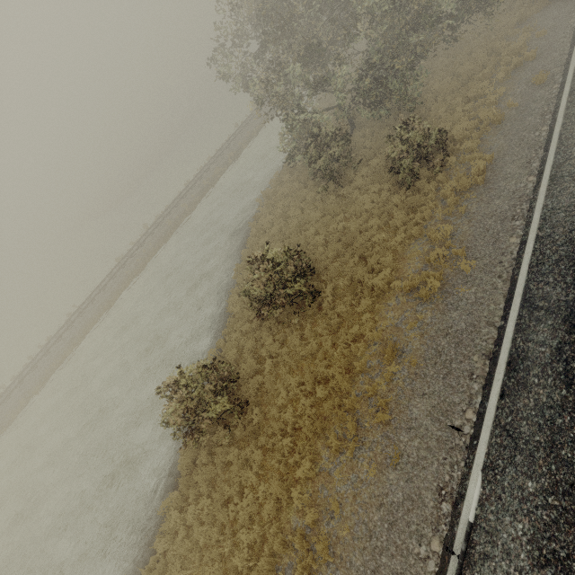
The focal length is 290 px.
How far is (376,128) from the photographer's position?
722 inches

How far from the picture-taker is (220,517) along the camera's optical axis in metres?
8.90

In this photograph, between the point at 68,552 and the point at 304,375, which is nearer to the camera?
the point at 304,375

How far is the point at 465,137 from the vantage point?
1360cm

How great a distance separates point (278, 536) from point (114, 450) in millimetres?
10795

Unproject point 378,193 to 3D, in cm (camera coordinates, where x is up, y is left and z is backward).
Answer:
(488, -474, -1495)

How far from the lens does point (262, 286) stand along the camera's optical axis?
1084 cm

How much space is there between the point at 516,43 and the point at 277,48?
12.7 meters

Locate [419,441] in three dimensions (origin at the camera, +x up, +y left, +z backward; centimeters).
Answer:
(-405, -346, -756)

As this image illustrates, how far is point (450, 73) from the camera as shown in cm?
1748

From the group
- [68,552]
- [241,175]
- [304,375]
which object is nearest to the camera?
[304,375]

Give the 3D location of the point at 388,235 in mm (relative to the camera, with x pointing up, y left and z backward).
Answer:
(2239, -4381, -12461)

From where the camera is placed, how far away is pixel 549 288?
25.8 ft

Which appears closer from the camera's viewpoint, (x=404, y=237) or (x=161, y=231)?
(x=404, y=237)

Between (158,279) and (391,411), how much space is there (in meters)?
21.6

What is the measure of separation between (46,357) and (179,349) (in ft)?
56.4

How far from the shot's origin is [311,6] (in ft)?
48.9

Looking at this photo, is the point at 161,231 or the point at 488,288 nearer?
the point at 488,288

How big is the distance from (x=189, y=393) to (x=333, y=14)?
2053cm

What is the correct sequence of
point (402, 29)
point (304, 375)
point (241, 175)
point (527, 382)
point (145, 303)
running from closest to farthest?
point (527, 382) < point (304, 375) < point (402, 29) < point (145, 303) < point (241, 175)

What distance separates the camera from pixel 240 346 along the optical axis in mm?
13336
